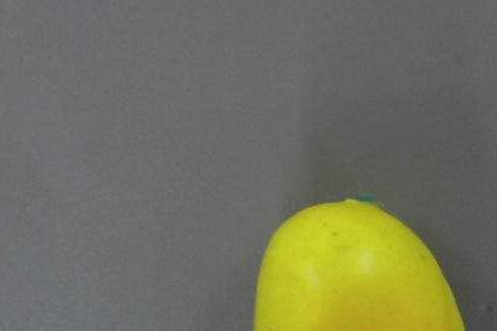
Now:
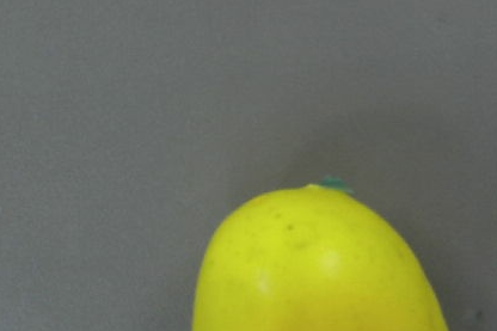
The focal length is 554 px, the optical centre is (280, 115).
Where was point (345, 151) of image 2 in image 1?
[376, 168]
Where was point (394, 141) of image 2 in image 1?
[417, 160]
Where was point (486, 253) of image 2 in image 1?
[496, 256]
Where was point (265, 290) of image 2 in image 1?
[318, 282]
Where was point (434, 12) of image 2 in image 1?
[451, 51]
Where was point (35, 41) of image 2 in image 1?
[117, 75]
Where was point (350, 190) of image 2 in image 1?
[380, 201]
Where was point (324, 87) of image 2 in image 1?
[358, 115]
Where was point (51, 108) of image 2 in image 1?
[131, 131]
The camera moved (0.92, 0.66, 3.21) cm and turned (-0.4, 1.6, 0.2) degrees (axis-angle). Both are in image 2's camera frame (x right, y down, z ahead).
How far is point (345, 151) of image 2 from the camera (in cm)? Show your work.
Match in image 1: (376, 168)
Lens distortion: small
With the camera's turn undone = (376, 168) rotated by (0.4, -1.6, -0.2) degrees = (360, 164)
Parallax in x = 360 − 345 = 15 px
Pixels from centre = 360 − 280 = 80 px
Depth = (focal length × move right − pixels from centre × move ahead) ÷ parallax = (554 × 0.92 − 80 × 3.21) ÷ 15 = (509.68 − 256.8) ÷ 15 = 252.88 ÷ 15 = 16.9 cm
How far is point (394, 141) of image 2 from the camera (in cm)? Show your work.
Match in image 1: (417, 160)
Lens distortion: small
With the camera's turn undone = (417, 160) rotated by (0.4, -1.6, -0.2) degrees = (401, 155)
Parallax in y = 155 − 141 = 14 px
Pixels from centre = 155 − 115 = 40 px
Depth = (focal length × move down − pixels from centre × move ahead) ÷ parallax = (554 × 0.66 − 40 × 3.21) ÷ 14 = (365.64 − 128.4) ÷ 14 = 237.24 ÷ 14 = 16.9 cm
